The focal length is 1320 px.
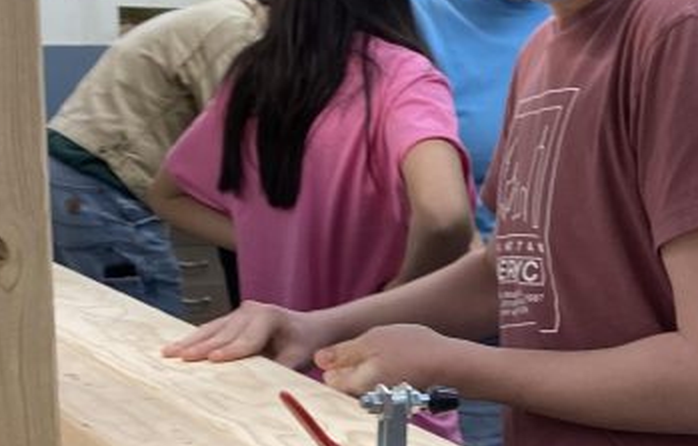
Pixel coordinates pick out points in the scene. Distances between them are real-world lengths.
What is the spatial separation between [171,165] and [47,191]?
4.04 ft

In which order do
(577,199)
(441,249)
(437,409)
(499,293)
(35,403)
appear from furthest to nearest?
(441,249) > (499,293) > (577,199) > (437,409) > (35,403)

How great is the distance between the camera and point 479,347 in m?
1.03

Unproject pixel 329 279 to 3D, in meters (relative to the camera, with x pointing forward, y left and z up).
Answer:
(1.67, 0.02, -0.07)

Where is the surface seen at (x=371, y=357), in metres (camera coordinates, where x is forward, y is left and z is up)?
(1.05, -0.02, -0.11)

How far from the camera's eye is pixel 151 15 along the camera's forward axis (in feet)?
19.8

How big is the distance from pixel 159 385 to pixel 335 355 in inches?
5.9

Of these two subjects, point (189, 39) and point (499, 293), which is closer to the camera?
point (499, 293)

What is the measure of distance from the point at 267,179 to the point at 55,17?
4530mm

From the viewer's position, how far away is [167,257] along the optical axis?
269 cm

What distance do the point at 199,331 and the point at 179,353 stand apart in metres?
0.04

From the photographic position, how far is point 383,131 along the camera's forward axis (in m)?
1.62

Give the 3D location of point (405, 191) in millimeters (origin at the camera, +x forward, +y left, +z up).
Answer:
(1618, -69, 39)

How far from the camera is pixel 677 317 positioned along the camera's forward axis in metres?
0.94

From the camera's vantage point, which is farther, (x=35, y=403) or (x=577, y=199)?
(x=577, y=199)

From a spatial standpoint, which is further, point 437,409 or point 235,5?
point 235,5

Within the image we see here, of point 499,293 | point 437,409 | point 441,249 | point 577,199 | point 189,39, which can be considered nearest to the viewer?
point 437,409

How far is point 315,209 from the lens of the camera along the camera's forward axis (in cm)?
165

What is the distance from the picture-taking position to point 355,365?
1054 mm

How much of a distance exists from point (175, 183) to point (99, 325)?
0.56m

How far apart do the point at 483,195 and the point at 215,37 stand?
1.25 meters

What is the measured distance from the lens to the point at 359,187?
1640 mm

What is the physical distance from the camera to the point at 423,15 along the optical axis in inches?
82.8
